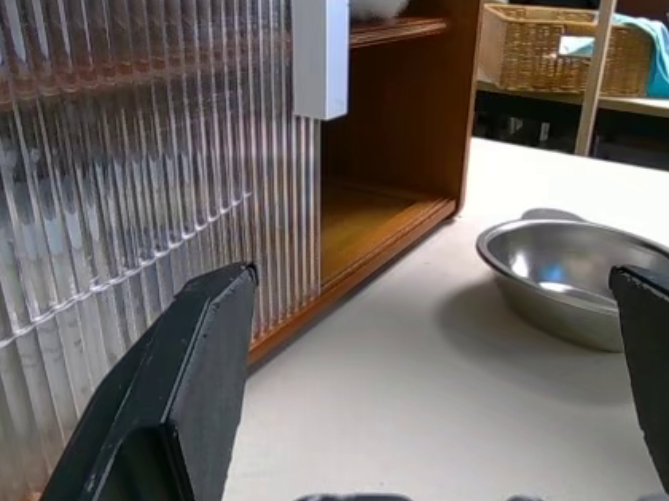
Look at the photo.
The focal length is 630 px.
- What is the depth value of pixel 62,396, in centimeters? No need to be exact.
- I'd say 26cm.
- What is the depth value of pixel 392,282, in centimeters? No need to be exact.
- I'd say 41cm.
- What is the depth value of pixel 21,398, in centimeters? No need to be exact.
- I'd say 24cm.
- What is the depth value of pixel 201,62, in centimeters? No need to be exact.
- I'd say 28cm.
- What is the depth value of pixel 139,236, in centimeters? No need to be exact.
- I'd say 27cm.
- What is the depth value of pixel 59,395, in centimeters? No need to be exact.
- I'd say 26cm.
